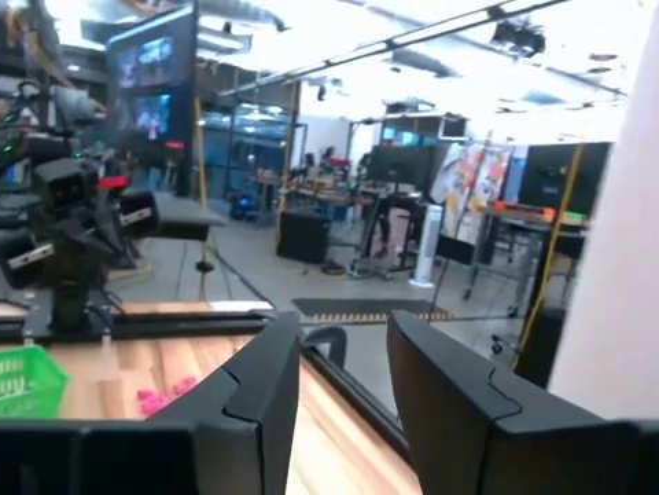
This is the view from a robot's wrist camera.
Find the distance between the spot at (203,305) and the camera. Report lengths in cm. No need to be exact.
91 centimeters
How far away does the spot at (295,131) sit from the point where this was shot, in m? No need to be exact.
5.31 meters
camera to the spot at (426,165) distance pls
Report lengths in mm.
4785 millimeters
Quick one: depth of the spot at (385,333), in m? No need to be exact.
3.37 meters
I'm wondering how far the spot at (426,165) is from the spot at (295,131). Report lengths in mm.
1610 millimeters
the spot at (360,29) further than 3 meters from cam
Yes
